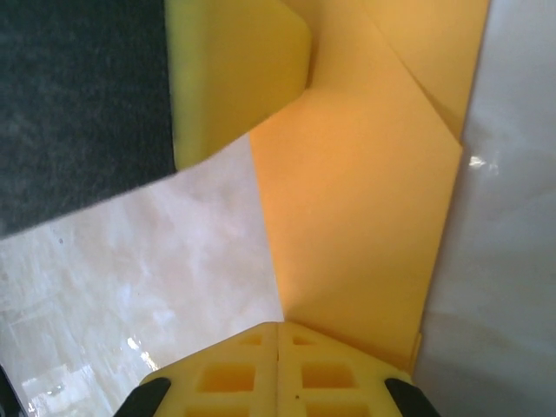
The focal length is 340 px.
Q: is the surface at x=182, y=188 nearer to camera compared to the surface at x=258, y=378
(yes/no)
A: No
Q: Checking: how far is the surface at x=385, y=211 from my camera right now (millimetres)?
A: 73 mm
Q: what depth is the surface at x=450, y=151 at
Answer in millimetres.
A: 65 mm
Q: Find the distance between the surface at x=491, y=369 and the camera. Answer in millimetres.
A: 66 mm
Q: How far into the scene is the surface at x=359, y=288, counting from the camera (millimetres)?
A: 78 mm
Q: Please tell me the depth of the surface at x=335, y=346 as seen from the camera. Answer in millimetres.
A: 76 mm
